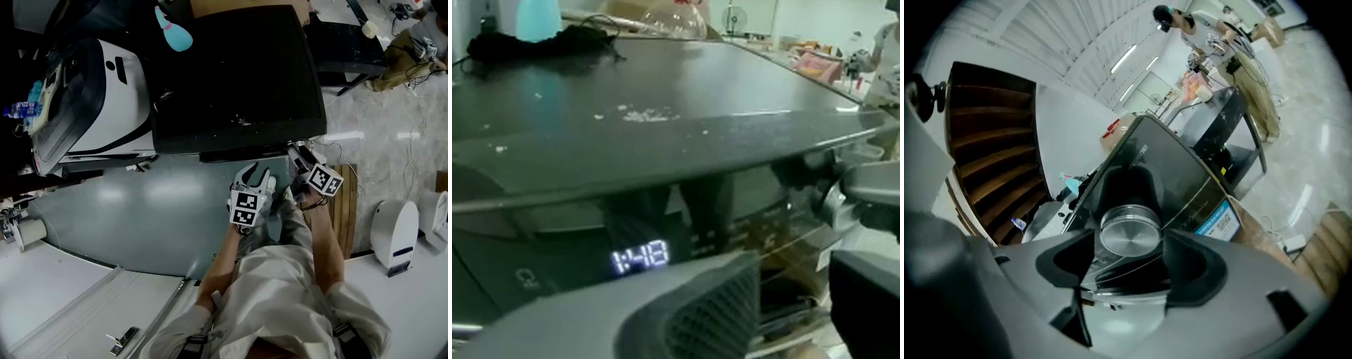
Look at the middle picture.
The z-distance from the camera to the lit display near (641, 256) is 15.9 centimetres.
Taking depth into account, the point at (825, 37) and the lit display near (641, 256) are 539.6 centimetres apart.
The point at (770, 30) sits 454.8 centimetres from the camera.
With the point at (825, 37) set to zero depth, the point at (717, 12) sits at 128.4 centimetres.
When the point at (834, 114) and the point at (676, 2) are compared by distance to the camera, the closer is the point at (834, 114).
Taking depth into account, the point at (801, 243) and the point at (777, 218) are 5.8 centimetres apart.
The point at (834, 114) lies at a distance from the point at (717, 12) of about 618.1 centimetres.
